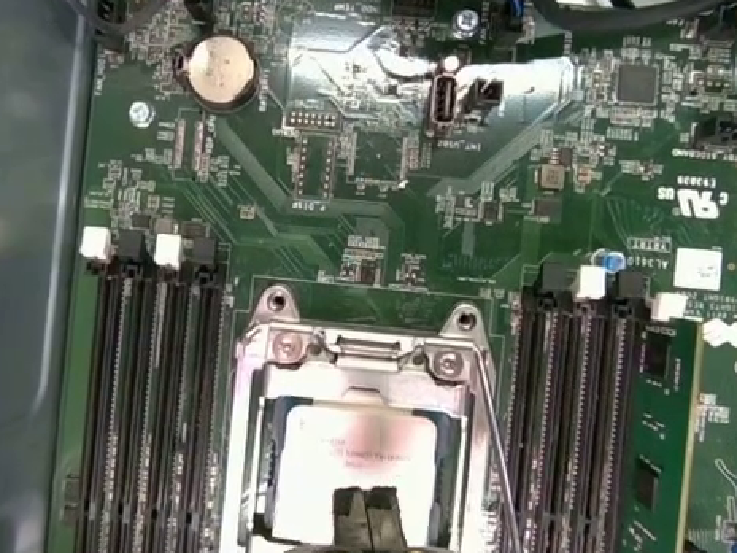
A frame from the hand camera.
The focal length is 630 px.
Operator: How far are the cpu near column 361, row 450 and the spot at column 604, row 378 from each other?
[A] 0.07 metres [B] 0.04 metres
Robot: A
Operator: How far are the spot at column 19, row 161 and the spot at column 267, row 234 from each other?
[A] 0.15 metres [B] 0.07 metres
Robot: B
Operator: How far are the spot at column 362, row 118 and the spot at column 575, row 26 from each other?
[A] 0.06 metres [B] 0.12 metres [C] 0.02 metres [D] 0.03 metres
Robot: A
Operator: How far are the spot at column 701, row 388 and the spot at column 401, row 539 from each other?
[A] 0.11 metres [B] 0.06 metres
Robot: A
